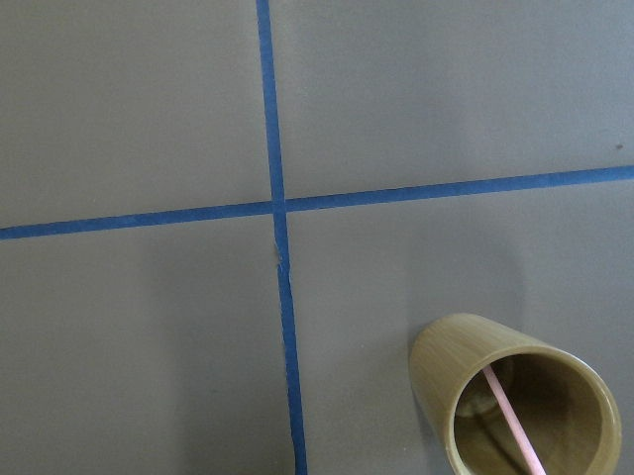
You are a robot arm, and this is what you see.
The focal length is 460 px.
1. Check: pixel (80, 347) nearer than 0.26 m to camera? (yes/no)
No
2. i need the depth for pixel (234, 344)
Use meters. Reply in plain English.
The depth is 0.358 m.
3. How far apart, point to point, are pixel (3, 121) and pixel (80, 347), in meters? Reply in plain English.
About 0.196 m apart.
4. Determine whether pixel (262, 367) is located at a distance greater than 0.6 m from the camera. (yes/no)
No
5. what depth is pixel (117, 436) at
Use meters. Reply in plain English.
It's 0.360 m away.
